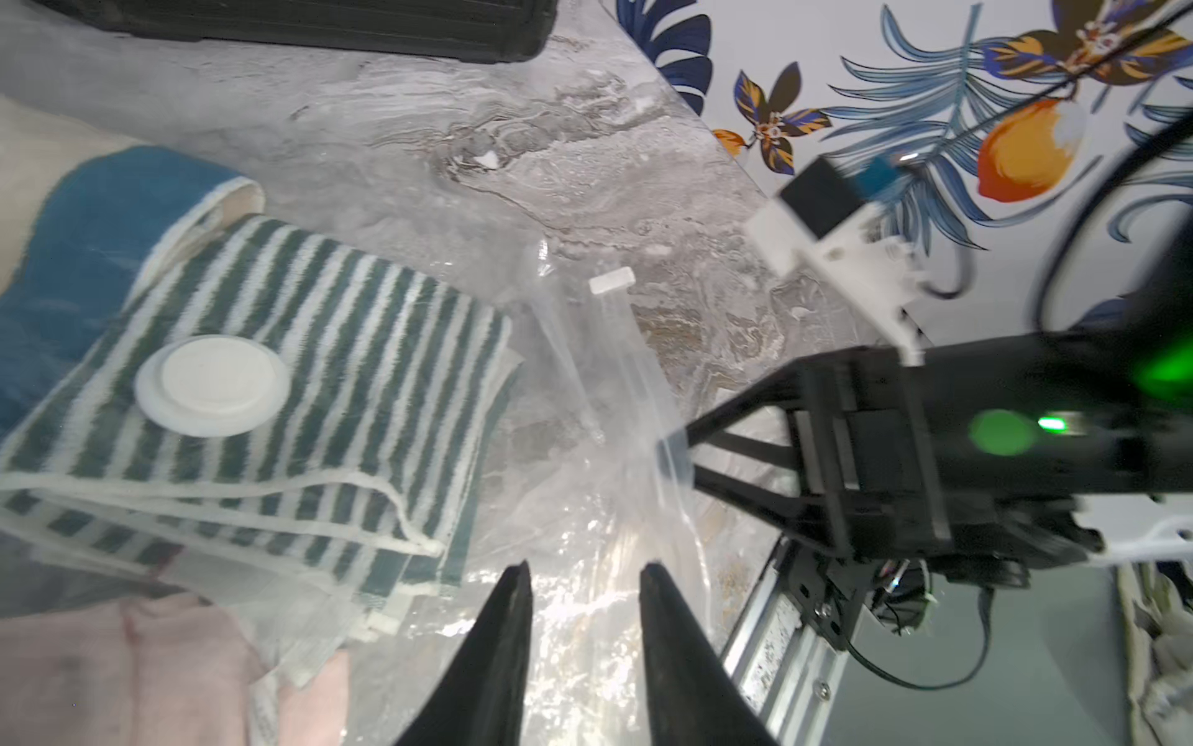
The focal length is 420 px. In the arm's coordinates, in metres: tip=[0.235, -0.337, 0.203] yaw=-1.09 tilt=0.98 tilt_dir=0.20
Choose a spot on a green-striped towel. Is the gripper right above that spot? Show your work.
Green-striped towel: at (309, 335)
Spot straight below the gripper: (469, 579)
Gap right in the picture ~ -0.105 m
Gap up in the picture ~ 0.112 m
Picture right, in the arm's axes = (cos(yaw), sin(yaw)) = (cos(-1.09), sin(-1.09)) = (0.462, -0.887)
Picture up, in the arm's axes = (-sin(yaw), cos(yaw)) = (0.887, 0.462)
Move = gap right * picture right + gap up * picture up = -0.105 * (0.462, -0.887) + 0.112 * (0.887, 0.462) = (0.051, 0.145) m
New position = tip + move = (0.235, -0.337) + (0.051, 0.145) = (0.286, -0.192) m
Length of the move = sqrt(0.051**2 + 0.145**2) = 0.154 m
Lined up (within 0.02 m)? 0.154 >= 0.02, so no
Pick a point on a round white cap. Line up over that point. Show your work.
Round white cap: at (211, 385)
Spot straight below the gripper: (469, 579)
Gap right in the picture ~ -0.132 m
Gap up in the picture ~ 0.075 m
Picture right, in the arm's axes = (cos(yaw), sin(yaw)) = (cos(-1.09), sin(-1.09)) = (0.462, -0.887)
Picture up, in the arm's axes = (-sin(yaw), cos(yaw)) = (0.887, 0.462)
Move = gap right * picture right + gap up * picture up = -0.132 * (0.462, -0.887) + 0.075 * (0.887, 0.462) = (0.006, 0.152) m
New position = tip + move = (0.235, -0.337) + (0.006, 0.152) = (0.241, -0.185) m
Length of the move = sqrt(0.006**2 + 0.152**2) = 0.152 m
Lined up already (within 0.02 m)? 0.152 >= 0.02, so no
